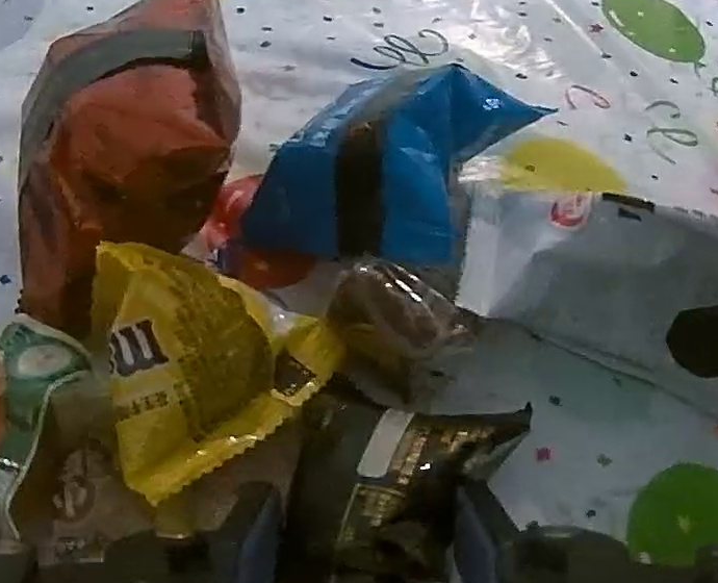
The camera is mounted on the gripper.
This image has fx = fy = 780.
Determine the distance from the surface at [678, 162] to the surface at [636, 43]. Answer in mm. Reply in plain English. Straight-line distance, the surface at [678, 162] to the surface at [636, 43]: 68 mm.
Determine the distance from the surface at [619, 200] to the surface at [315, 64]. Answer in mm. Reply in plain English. Straight-line distance, the surface at [619, 200] to the surface at [315, 64]: 131 mm.
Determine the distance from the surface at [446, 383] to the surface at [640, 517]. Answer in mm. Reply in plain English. Straight-line distance, the surface at [446, 383] to the surface at [640, 517]: 60 mm.
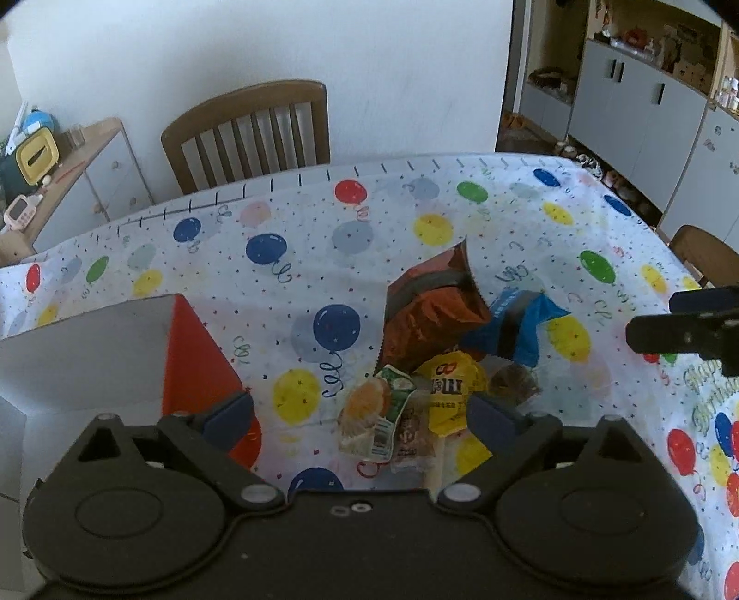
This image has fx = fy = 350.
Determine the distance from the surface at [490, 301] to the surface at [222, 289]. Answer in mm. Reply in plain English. Straight-line distance, the surface at [490, 301] to the surface at [222, 289]: 246 mm.
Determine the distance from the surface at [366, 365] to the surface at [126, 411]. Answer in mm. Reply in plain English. Straight-line distance, the surface at [366, 365] to the surface at [126, 411]: 204 mm.
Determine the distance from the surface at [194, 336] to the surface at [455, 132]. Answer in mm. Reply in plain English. Straight-line distance, the surface at [194, 336] to the surface at [455, 132]: 1169 mm.
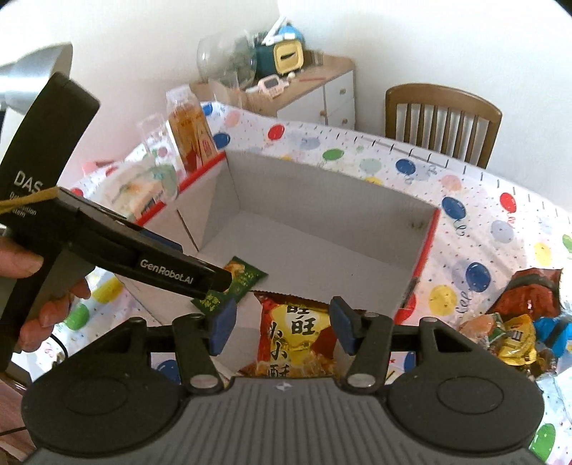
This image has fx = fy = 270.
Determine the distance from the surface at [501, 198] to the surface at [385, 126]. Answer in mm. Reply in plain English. Straight-line distance, the surface at [501, 198] to the surface at [385, 126]: 576 mm.
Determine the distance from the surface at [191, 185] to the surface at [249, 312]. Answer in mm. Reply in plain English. Straight-line distance, the surface at [191, 185] to the surface at [249, 312]: 164 mm.
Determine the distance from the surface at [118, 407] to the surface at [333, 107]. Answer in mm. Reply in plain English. Straight-line distance, the surface at [118, 407] to the surface at [333, 107]: 1024 mm.
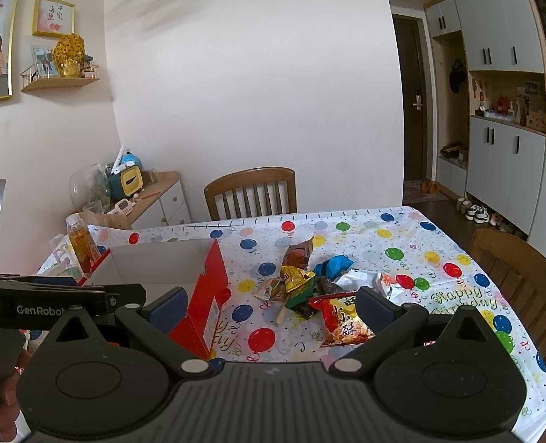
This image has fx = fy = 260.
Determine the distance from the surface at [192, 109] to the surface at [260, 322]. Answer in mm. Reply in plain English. Straight-line distance, the surface at [192, 109] to the surface at [260, 322]: 1171 mm.
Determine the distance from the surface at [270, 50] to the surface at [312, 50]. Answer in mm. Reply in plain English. Straight-line distance, the surface at [270, 50] to the surface at [312, 50]: 207 mm.
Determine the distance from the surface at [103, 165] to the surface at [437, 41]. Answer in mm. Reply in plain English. Straight-line distance, the surface at [103, 165] to the surface at [437, 41]: 3339 mm.
